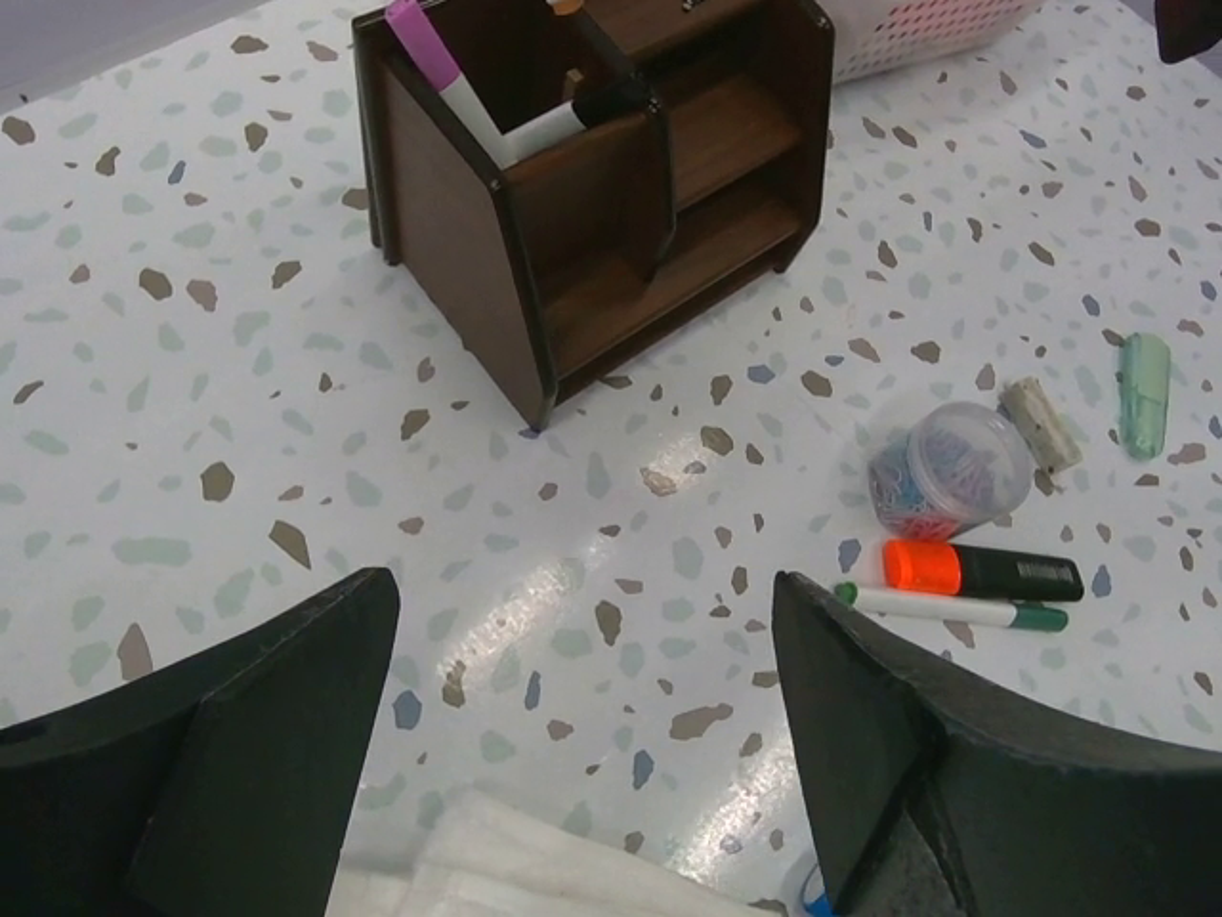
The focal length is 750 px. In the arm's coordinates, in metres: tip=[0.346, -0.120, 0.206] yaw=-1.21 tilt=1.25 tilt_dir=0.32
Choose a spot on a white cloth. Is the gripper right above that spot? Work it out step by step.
White cloth: at (493, 860)
Spot straight below the gripper: (536, 696)
Gap right in the picture ≈ -0.014 m
Gap up in the picture ≈ -0.063 m
Picture right, in the arm's axes = (cos(yaw), sin(yaw)) = (cos(-1.21), sin(-1.21)) = (0.353, -0.936)
Picture up, in the arm's axes = (-sin(yaw), cos(yaw)) = (0.936, 0.353)
Move = gap right × picture right + gap up × picture up = -0.014 × (0.353, -0.936) + (-0.063) × (0.936, 0.353) = (-0.064, -0.009) m
New position = tip + move = (0.346, -0.120) + (-0.064, -0.009) = (0.282, -0.129) m
Length of the move = √((-0.064)² + (-0.009)²) = 0.065 m
Lined up (within 0.02 m)? 0.065 ≥ 0.02, so no
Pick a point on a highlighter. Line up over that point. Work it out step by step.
Highlighter: at (940, 568)
Spot straight below the gripper: (536, 696)
Gap right in the picture ≈ 0.195 m
Gap up in the picture ≈ 0.062 m
Picture right, in the arm's axes = (cos(yaw), sin(yaw)) = (cos(-1.21), sin(-1.21)) = (0.353, -0.936)
Picture up, in the arm's axes = (-sin(yaw), cos(yaw)) = (0.936, 0.353)
Move = gap right × picture right + gap up × picture up = 0.195 × (0.353, -0.936) + 0.062 × (0.936, 0.353) = (0.127, -0.161) m
New position = tip + move = (0.346, -0.120) + (0.127, -0.161) = (0.473, -0.281) m
Length of the move = √(0.127² + (-0.161)²) = 0.205 m
Already lined up (within 0.02 m)? 0.205 ≥ 0.02, so no
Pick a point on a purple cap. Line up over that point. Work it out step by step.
Purple cap: at (440, 58)
Spot straight below the gripper: (536, 696)
Gap right in the picture ≈ -0.051 m
Gap up in the picture ≈ 0.206 m
Picture right, in the arm's axes = (cos(yaw), sin(yaw)) = (cos(-1.21), sin(-1.21)) = (0.353, -0.936)
Picture up, in the arm's axes = (-sin(yaw), cos(yaw)) = (0.936, 0.353)
Move = gap right × picture right + gap up × picture up = -0.051 × (0.353, -0.936) + 0.206 × (0.936, 0.353) = (0.175, 0.120) m
New position = tip + move = (0.346, -0.120) + (0.175, 0.120) = (0.521, 0.000) m
Length of the move = √(0.175² + 0.120²) = 0.212 m
Already lined up (within 0.02 m)? 0.212 ≥ 0.02, so no
